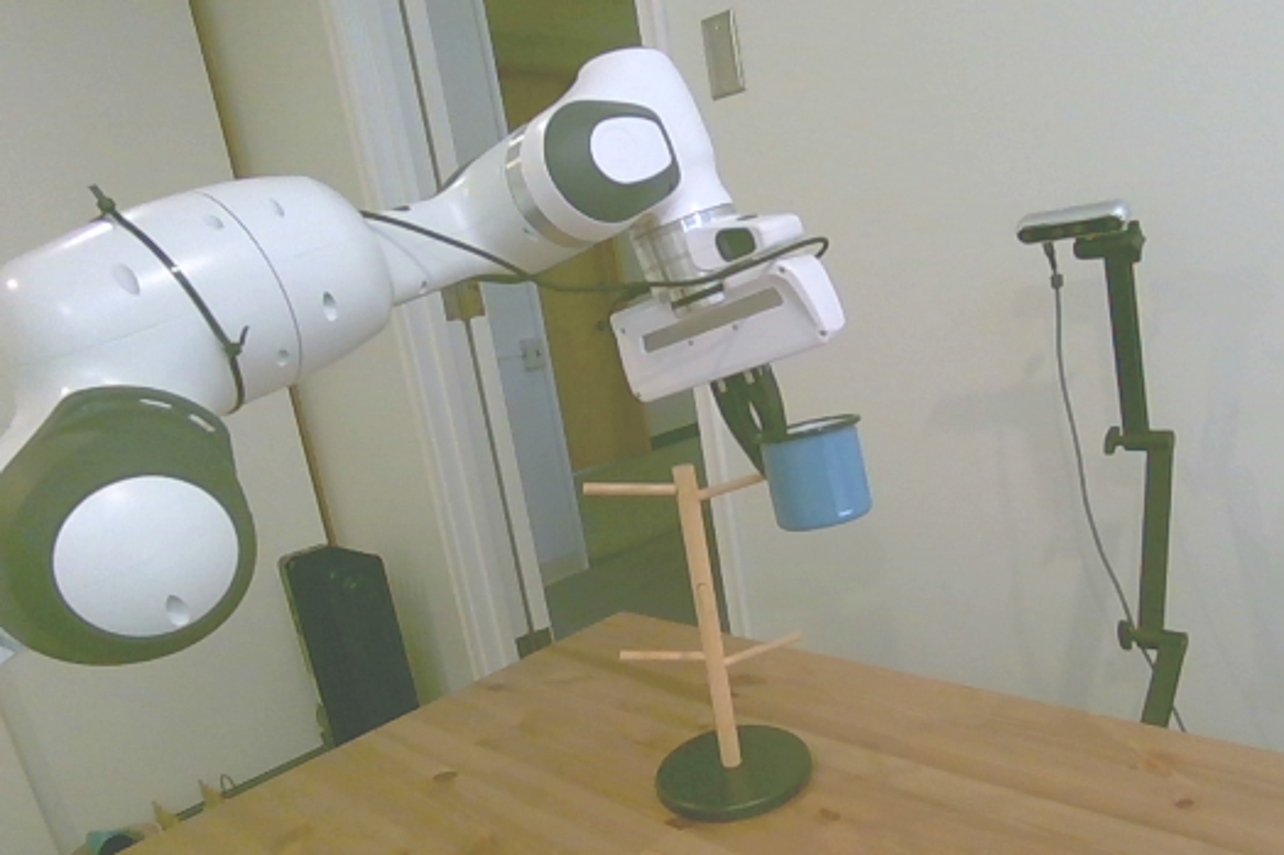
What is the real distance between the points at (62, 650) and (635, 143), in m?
0.460
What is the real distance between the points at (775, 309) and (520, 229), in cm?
19.5
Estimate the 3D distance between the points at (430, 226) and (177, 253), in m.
0.246
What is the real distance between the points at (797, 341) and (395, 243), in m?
0.294
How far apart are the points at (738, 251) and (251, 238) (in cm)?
33.6
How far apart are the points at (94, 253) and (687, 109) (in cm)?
41.9
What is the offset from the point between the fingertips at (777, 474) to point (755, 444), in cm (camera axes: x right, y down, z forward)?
-1.8, -2.4, -1.4
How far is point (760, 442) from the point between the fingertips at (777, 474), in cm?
3.4
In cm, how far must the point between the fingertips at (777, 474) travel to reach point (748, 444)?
3.6
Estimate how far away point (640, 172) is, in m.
0.675
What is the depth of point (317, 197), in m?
0.522
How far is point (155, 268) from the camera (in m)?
0.458
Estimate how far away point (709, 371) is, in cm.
79.0
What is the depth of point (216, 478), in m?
0.436
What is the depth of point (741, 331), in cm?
76.2
